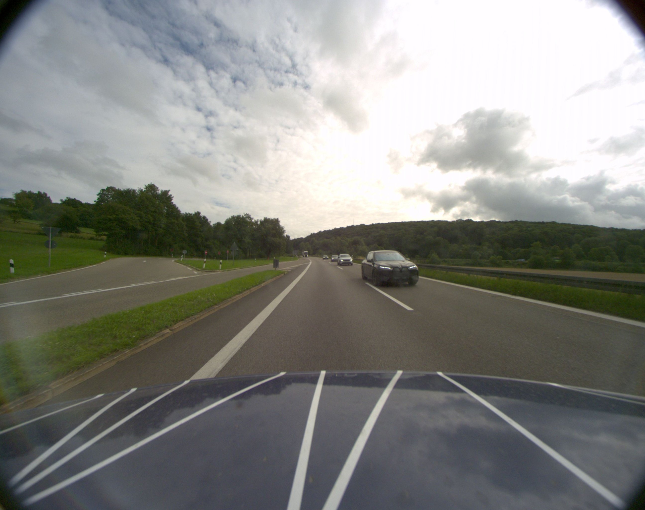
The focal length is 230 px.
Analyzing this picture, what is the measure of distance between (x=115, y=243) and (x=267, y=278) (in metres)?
52.7

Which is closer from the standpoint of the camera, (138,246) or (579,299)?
(579,299)

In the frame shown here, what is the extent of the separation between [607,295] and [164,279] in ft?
67.0

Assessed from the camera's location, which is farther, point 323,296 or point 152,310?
point 323,296

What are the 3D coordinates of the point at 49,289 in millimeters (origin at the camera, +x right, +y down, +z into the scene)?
(-12974, 1534, 10721)

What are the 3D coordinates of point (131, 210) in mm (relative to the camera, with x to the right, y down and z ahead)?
(-40617, -10036, 47922)

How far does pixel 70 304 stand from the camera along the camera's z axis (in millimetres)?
8049

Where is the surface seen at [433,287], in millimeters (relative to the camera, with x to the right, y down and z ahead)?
(5088, 1386, 10459)

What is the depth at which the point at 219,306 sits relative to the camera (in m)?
7.07

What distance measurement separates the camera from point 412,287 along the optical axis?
421 inches

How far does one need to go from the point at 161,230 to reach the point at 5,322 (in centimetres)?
5957

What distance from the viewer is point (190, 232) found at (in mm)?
79003

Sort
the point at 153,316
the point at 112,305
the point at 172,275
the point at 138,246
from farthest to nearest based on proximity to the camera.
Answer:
the point at 138,246 > the point at 172,275 > the point at 112,305 > the point at 153,316

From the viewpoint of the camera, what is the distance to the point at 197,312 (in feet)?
20.5

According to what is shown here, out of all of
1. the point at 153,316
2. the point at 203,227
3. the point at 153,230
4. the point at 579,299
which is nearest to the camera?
the point at 153,316

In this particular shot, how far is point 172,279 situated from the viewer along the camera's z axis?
51.9 ft

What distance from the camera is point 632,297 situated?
5.11 metres

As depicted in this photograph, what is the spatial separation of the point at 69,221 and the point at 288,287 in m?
110

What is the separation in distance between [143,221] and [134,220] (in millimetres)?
3504

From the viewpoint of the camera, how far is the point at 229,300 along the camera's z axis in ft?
25.5

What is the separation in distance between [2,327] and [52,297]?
189 inches

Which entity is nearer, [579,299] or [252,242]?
[579,299]

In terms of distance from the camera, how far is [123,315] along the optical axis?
257 inches
